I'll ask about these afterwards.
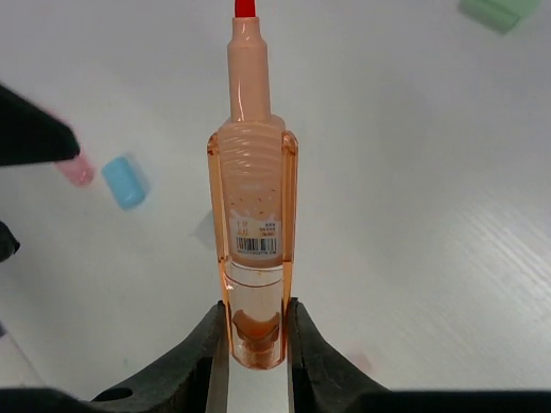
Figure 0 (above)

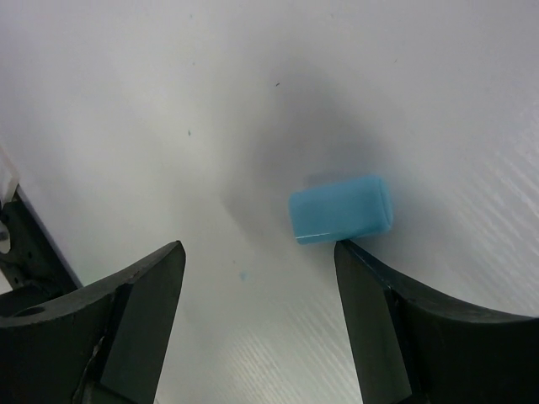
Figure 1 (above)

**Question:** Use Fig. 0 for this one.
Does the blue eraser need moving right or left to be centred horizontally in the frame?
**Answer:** right

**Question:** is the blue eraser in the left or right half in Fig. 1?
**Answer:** right

